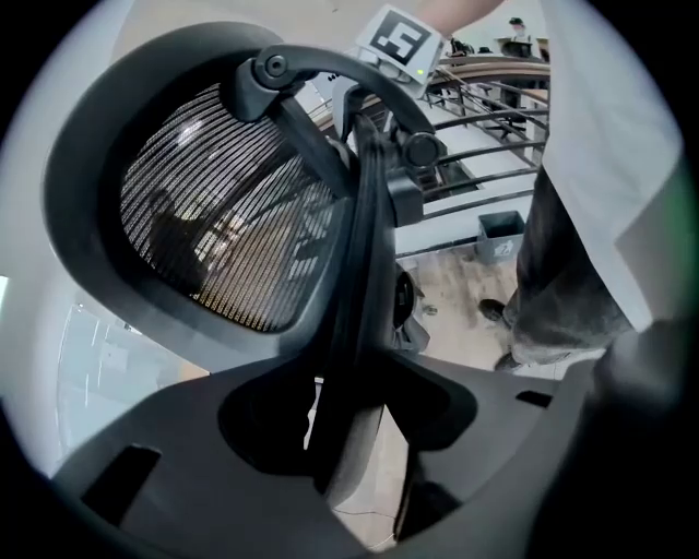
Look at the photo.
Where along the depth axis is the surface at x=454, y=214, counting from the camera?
100.7 centimeters
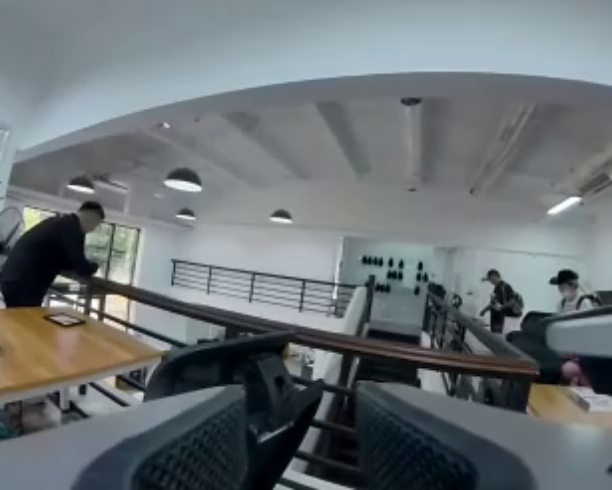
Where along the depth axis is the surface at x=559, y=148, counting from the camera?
383.3 centimeters
